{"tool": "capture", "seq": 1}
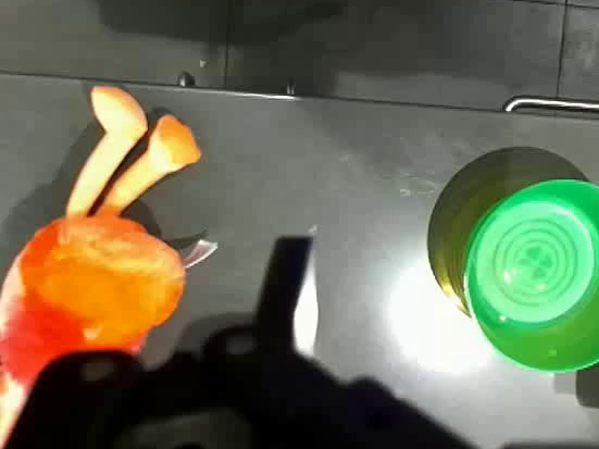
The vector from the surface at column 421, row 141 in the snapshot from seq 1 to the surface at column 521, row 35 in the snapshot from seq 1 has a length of 91.5cm.
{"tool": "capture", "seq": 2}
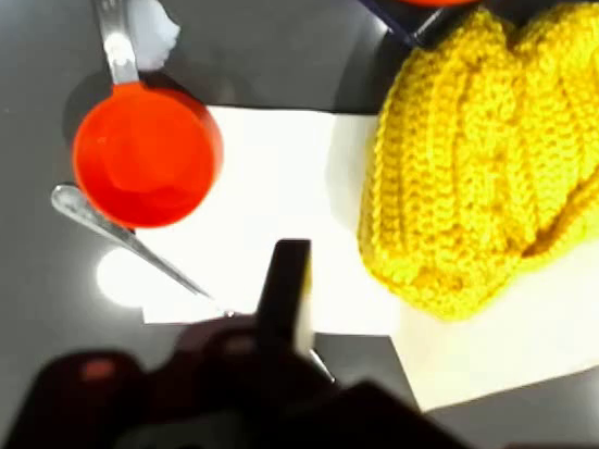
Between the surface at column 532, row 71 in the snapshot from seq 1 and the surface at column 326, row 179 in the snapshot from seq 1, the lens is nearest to the surface at column 326, row 179 in the snapshot from seq 1.
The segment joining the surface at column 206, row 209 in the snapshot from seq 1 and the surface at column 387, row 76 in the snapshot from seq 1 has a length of 87.0cm.
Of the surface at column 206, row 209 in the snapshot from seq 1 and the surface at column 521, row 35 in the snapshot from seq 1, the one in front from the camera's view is the surface at column 206, row 209 in the snapshot from seq 1.
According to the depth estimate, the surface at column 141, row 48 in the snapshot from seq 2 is 42.4cm from the camera.
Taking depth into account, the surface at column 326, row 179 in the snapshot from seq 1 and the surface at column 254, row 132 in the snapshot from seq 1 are 5.3cm apart.
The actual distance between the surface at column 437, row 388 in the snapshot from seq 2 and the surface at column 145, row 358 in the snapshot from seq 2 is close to 19.2cm.
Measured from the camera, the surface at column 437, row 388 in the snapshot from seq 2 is 52.8cm away.
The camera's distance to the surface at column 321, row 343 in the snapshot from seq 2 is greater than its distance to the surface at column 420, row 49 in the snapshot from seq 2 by 16.6cm.
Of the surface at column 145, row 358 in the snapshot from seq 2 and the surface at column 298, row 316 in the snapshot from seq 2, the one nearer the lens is the surface at column 298, row 316 in the snapshot from seq 2.
